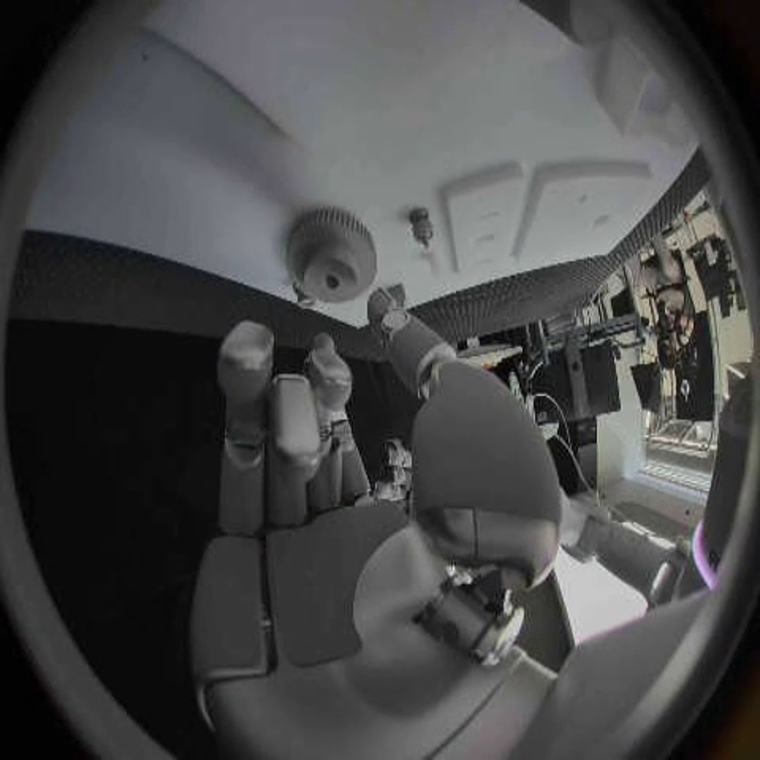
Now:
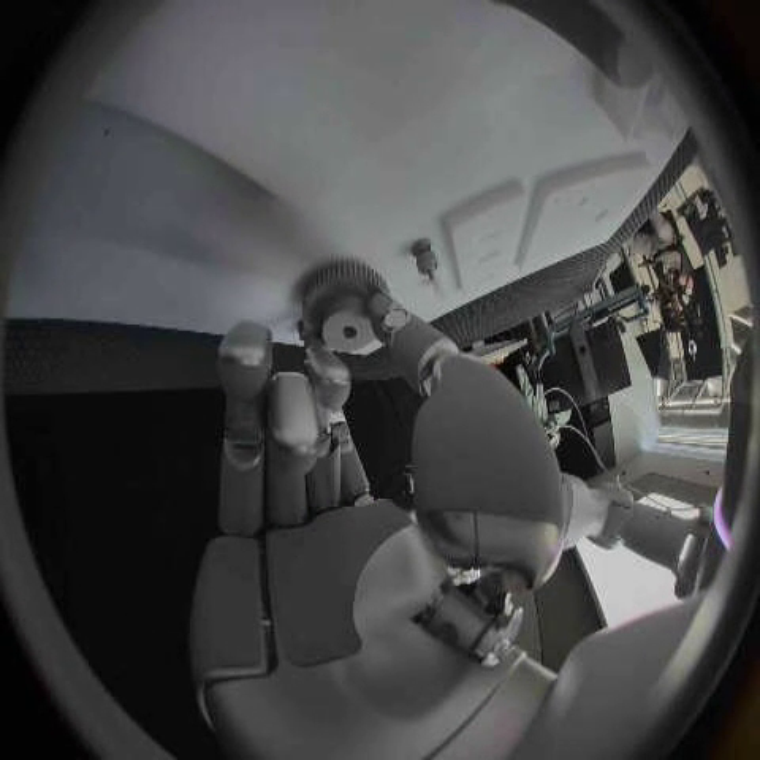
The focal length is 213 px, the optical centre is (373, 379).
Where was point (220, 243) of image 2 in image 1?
[224, 176]
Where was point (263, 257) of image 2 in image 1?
[263, 197]
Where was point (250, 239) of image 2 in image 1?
[253, 177]
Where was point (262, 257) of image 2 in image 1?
[261, 197]
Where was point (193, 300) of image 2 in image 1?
[192, 232]
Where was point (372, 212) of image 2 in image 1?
[371, 169]
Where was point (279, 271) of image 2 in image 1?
[277, 215]
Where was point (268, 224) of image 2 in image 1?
[270, 163]
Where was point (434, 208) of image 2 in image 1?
[432, 176]
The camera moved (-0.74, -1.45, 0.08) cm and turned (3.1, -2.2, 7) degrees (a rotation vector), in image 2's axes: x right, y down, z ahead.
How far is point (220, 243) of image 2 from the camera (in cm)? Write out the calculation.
Same point in image 1: (224, 176)
Lens distortion: too large to triangulate
Depth by eye ≈ 7.2 cm
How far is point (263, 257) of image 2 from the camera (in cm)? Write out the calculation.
Same point in image 1: (263, 197)
Lens distortion: too large to triangulate
Depth by eye ≈ 9.2 cm
